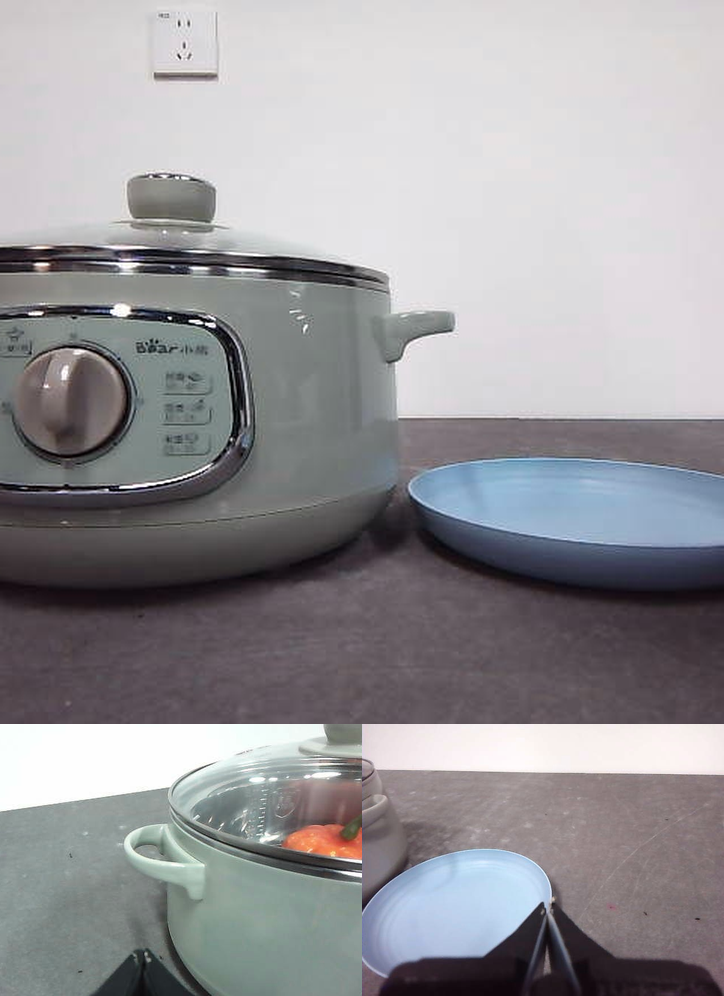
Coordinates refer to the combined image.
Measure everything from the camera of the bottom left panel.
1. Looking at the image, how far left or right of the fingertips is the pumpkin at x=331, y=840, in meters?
Right 0.142 m
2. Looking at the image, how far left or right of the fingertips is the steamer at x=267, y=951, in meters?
Right 0.069 m
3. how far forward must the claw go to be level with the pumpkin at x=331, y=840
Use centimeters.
13.4 cm
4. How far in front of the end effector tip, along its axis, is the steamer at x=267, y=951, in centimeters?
4.5 cm
